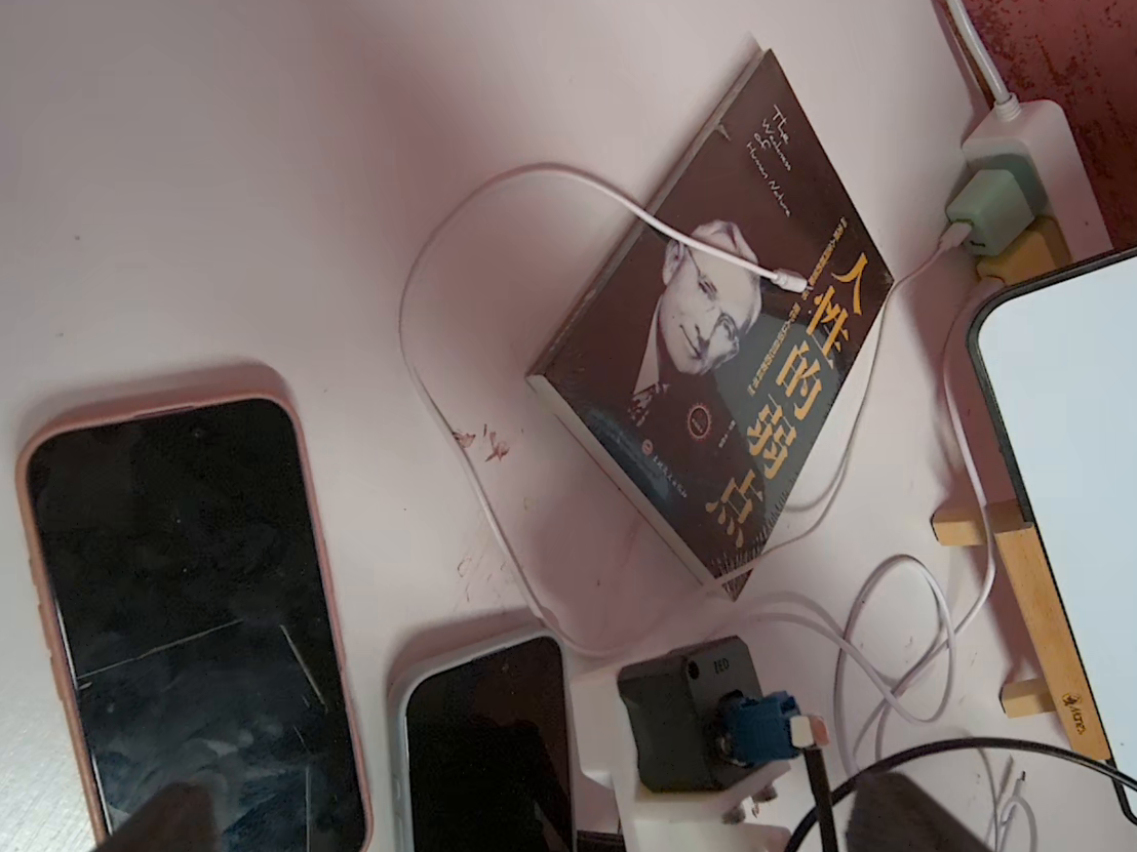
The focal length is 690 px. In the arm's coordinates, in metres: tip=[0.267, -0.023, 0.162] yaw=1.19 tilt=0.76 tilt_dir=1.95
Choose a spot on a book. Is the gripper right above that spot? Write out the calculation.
Book: pixel (696, 365)
Where the gripper would land: (273, 605)
Offset right in the image ≈ 0.179 m
Offset up in the image ≈ 0.077 m
Image right, in the arm's axes = (cos(yaw), sin(yaw)) = (cos(1.19), sin(1.19)) = (0.372, 0.928)
Image up, in the arm's axes = (-sin(yaw), cos(yaw)) = (-0.928, 0.372)
Move = offset right × image right + offset up × image up = 0.179 × (0.372, 0.928) + 0.077 × (-0.928, 0.372) = (-0.005, 0.195) m
Goal = tip + move = (0.267, -0.023) + (-0.005, 0.195) = (0.262, 0.172) m
Length of the move = √((-0.005)² + 0.195²) = 0.195 m
Lined up (within 0.02 m)? 0.195 ≥ 0.02, so no
